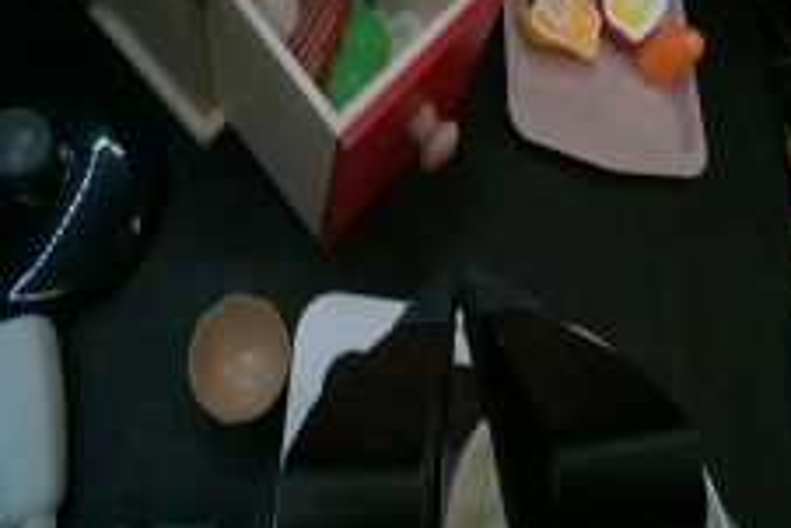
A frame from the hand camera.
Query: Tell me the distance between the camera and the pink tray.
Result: approx. 38.6 centimetres
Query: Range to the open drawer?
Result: approx. 29.8 centimetres
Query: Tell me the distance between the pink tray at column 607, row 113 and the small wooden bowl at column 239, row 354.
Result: approx. 27.1 centimetres
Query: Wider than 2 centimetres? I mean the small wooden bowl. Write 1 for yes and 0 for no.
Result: 1
